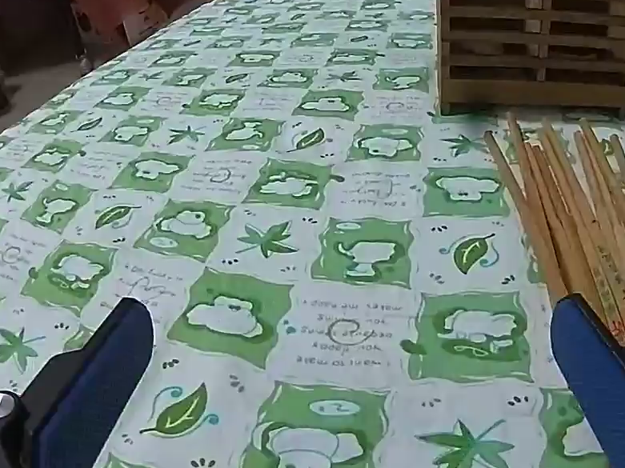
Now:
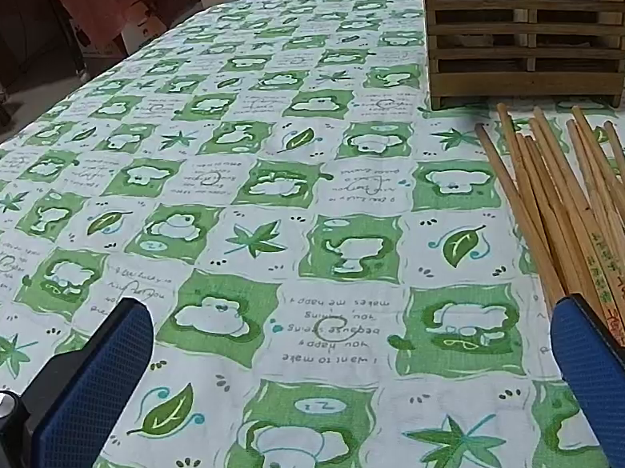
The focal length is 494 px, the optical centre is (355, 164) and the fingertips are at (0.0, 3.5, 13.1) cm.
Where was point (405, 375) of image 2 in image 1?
[417, 379]
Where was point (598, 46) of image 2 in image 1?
[606, 58]
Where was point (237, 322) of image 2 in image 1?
[250, 323]
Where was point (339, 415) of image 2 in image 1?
[353, 417]
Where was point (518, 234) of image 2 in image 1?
[526, 243]
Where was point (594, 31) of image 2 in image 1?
[604, 44]
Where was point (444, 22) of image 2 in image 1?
[458, 28]
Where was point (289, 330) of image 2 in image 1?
[302, 331]
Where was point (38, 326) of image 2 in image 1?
[46, 321]
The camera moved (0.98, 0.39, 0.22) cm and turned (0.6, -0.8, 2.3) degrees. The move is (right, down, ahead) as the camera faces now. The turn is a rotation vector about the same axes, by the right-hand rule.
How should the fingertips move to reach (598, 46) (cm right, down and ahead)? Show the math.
Same point in image 1: (606, 58)
Lens distortion: too large to triangulate
Depth by eye ≈ 29.6 cm
Right of the camera ≈ 16.3 cm
Down from the camera ≈ -7.9 cm
Offset = (right, down, depth) - fingertips = (16.3, -7.9, 29.6) - (0.0, 3.5, 13.1) = (16.3, -11.4, 16.5) cm
Between the fingers? no
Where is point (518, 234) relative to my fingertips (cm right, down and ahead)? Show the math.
Same point in image 1: (526, 243)
Lens distortion: too large to triangulate
Depth by eye ≈ 21.3 cm
Right of the camera ≈ 7.4 cm
Down from the camera ≈ 3.2 cm
Offset = (right, down, depth) - fingertips = (7.4, 3.2, 21.3) - (0.0, 3.5, 13.1) = (7.4, -0.3, 8.2) cm
Between the fingers? no
